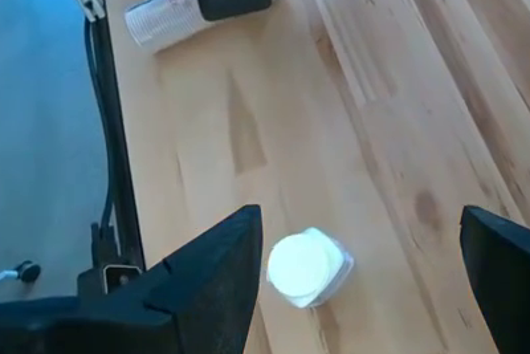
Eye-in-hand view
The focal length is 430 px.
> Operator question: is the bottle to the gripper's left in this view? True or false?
true
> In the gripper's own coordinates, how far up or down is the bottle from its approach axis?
down: 11.3 centimetres
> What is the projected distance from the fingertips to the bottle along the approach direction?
13.7 centimetres
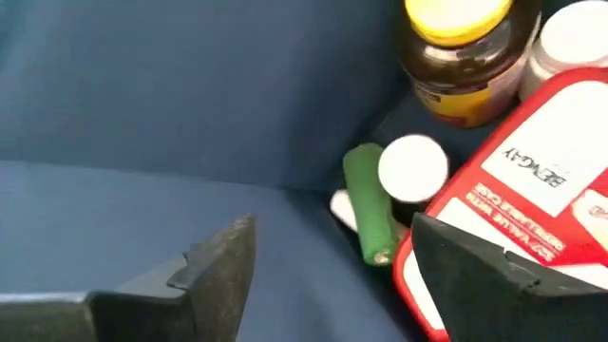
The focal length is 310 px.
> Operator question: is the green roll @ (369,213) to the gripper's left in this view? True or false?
false
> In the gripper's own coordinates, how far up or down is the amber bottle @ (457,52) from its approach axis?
up: 5.7 centimetres
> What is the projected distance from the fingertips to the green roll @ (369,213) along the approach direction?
10.2 centimetres
